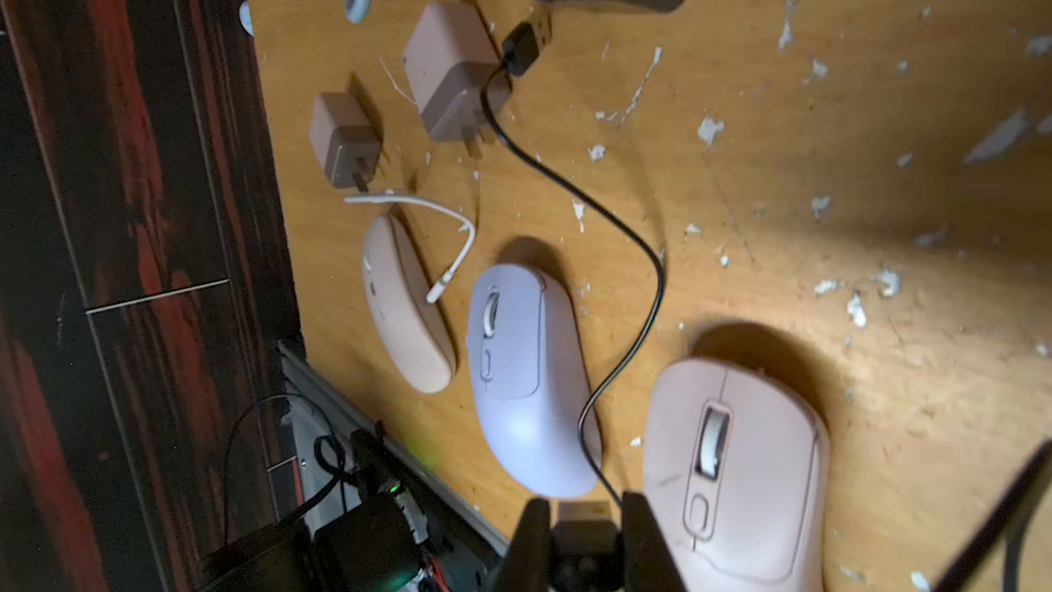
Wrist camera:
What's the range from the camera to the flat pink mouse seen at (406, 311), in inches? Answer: ~11.4 in
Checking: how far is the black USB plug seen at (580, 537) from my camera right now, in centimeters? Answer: ~8.7 cm
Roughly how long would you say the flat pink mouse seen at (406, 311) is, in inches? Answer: ~4.2 in
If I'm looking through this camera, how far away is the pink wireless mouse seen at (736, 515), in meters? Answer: ~0.143 m
